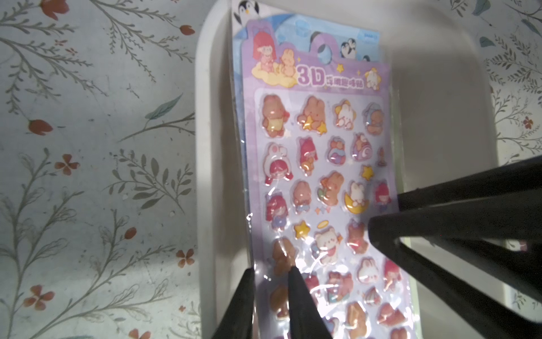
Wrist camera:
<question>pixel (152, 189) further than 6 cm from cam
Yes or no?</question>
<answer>Yes.</answer>
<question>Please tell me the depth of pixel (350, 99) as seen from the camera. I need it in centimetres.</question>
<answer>Depth: 11 cm.</answer>
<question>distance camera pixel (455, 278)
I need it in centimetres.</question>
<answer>Maybe 8 cm.</answer>
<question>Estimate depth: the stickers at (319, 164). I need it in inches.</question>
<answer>It's roughly 4 in from the lens.</answer>
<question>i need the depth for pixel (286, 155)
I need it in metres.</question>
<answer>0.10 m from the camera.</answer>
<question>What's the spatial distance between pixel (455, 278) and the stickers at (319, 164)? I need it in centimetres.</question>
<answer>Around 7 cm.</answer>
